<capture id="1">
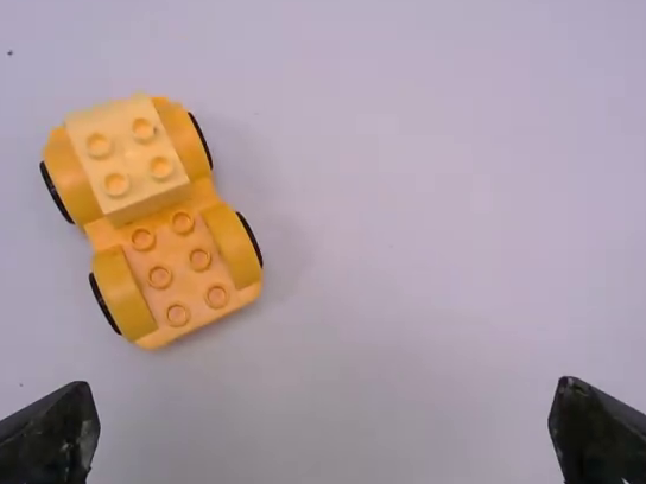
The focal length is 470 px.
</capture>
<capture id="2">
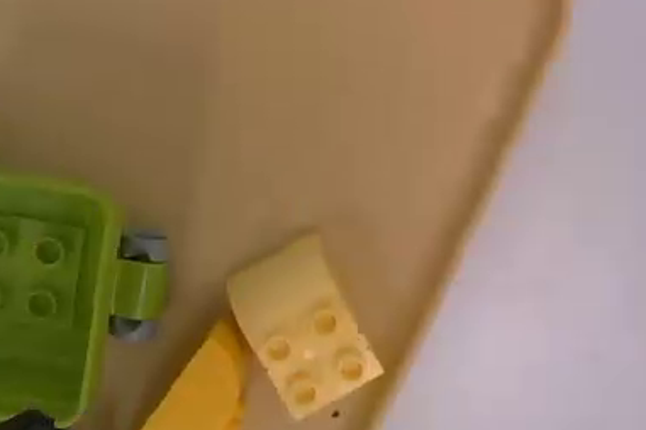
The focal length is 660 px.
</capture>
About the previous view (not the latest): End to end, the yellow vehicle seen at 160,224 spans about 89 mm.
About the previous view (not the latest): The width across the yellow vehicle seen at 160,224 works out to 52 mm.
